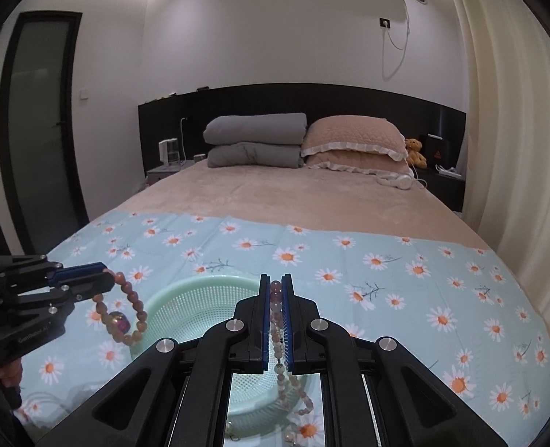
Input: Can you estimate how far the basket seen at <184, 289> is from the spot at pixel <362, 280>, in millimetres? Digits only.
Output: 320
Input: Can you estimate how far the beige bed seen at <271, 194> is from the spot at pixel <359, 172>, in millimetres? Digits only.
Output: 676
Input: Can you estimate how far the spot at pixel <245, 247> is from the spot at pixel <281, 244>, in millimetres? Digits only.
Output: 84
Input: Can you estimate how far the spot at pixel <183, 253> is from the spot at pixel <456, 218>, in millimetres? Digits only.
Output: 968
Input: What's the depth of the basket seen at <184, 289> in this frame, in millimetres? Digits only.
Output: 288
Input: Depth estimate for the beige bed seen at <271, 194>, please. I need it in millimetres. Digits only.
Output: 848
